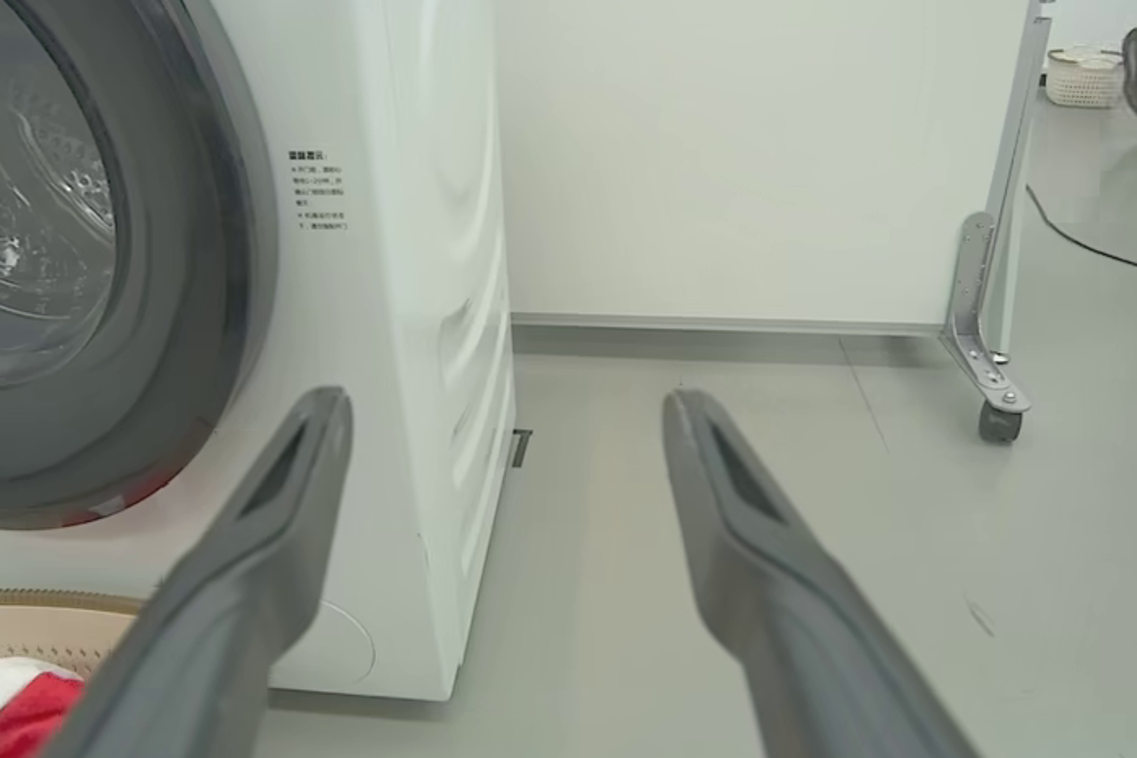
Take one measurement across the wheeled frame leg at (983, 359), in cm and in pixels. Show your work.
True size ≈ 24.6 cm
Edge pixels: (961, 231), (998, 440)
Size in the image = √((998 - 961)² + (440 - 231)²) = 212 px
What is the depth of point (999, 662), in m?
0.613
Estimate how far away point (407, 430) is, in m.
0.496
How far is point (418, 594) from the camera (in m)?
0.562
